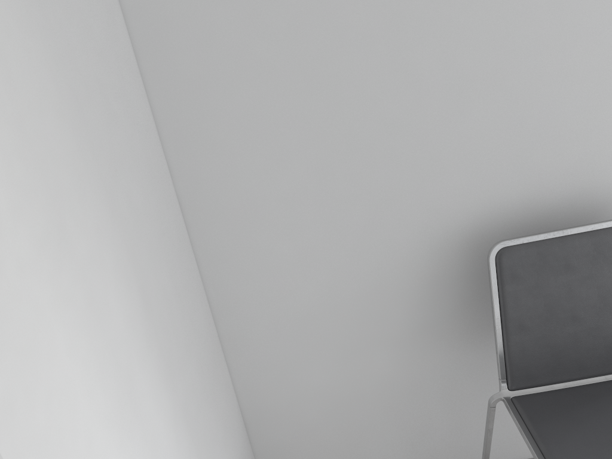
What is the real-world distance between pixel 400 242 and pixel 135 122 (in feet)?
2.26

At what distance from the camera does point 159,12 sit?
3.70 ft

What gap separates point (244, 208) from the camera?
130 cm

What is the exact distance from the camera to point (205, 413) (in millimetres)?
1170

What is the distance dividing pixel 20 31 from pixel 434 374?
1280 millimetres

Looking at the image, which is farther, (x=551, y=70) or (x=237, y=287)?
(x=237, y=287)

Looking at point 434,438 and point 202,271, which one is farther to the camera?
point 434,438

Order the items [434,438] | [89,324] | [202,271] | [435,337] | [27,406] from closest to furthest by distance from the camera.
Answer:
[27,406] < [89,324] < [202,271] < [435,337] < [434,438]

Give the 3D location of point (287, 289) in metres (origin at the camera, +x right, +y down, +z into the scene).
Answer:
(-0.05, 0.16, 1.38)

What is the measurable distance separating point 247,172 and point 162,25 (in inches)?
14.5

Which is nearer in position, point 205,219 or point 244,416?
point 205,219

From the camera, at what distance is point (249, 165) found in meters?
1.26

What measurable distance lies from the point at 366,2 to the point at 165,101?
1.62ft

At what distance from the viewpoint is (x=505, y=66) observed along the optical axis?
1.19 meters

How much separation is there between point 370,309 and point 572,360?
0.50 m

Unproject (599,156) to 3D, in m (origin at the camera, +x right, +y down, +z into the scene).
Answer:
(0.71, -0.17, 1.28)

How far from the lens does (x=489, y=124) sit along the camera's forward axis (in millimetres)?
1240

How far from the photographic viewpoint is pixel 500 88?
3.97ft

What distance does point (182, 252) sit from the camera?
123cm

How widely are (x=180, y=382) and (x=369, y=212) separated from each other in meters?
0.59

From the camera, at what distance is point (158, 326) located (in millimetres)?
979

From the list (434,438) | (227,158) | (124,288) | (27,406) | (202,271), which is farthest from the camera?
(434,438)

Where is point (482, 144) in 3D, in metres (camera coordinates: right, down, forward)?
(0.42, -0.20, 1.26)
